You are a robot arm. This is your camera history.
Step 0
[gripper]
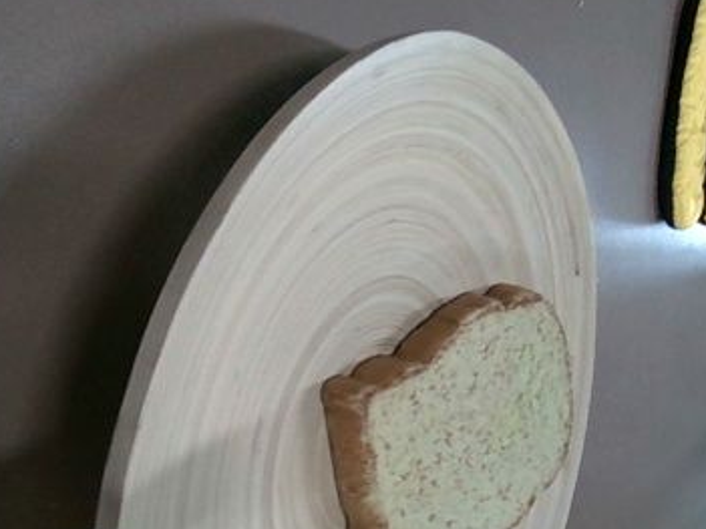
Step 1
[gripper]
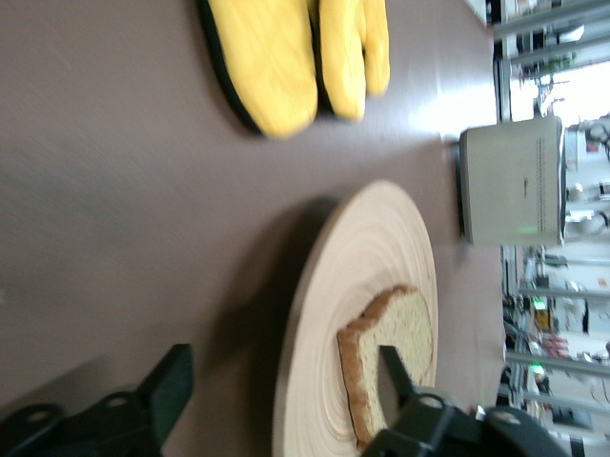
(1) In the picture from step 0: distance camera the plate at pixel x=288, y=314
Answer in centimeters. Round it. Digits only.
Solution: 25
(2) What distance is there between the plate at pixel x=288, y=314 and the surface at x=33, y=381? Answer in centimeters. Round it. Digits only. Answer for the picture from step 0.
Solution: 8
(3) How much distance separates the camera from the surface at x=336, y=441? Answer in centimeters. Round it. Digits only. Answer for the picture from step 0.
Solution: 28
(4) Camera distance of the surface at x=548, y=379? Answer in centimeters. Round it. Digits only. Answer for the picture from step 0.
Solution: 36
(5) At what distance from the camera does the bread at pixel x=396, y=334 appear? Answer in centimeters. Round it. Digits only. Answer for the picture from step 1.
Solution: 35
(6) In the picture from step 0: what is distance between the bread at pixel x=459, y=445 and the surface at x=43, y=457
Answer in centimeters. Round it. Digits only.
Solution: 17
